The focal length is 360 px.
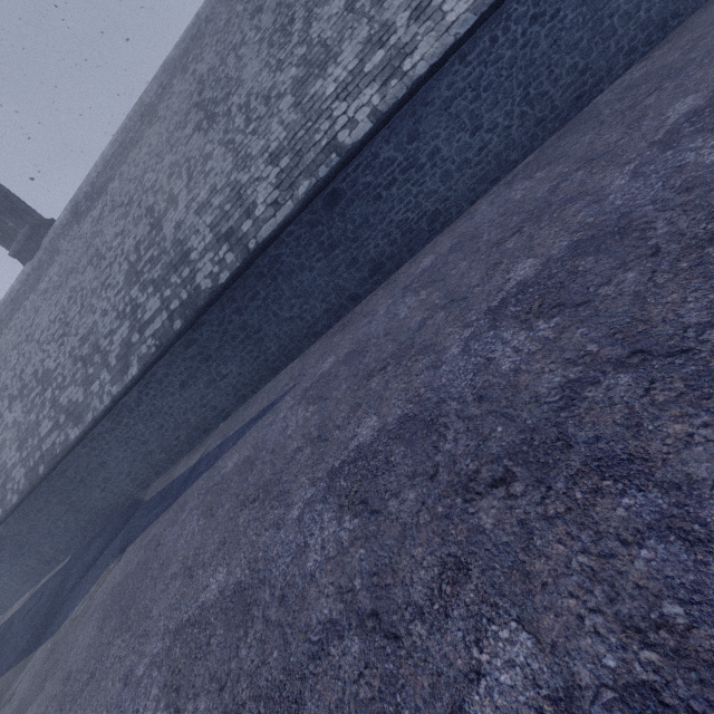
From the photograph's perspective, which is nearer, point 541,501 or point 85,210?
point 541,501

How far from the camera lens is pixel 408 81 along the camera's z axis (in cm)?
746

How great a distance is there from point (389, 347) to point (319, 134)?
558 centimetres

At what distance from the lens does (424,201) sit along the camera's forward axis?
28.5ft

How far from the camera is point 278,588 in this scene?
14.5 feet

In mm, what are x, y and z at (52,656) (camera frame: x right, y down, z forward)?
(-7065, 6962, 8297)

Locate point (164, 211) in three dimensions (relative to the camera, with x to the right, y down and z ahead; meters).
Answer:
(-5.98, -4.52, 11.09)

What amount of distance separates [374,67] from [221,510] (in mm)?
10055

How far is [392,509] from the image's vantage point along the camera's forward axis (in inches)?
156

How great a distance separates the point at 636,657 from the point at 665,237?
3900 mm

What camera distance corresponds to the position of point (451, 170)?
8.38 m

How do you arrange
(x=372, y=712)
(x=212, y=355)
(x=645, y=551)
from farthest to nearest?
(x=212, y=355) → (x=372, y=712) → (x=645, y=551)

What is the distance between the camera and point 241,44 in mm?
10430

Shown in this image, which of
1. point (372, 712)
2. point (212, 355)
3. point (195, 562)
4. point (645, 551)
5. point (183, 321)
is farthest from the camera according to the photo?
point (212, 355)

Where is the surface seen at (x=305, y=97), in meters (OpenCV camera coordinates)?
(-1.28, -6.41, 8.83)

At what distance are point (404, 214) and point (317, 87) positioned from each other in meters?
3.72

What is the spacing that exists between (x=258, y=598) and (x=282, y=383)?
595 cm

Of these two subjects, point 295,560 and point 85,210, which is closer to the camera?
point 295,560

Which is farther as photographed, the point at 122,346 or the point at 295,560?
the point at 122,346

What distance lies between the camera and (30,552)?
47.5 ft

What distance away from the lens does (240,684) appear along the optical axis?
150 inches

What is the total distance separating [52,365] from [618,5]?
18.9m

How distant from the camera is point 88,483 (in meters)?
12.8
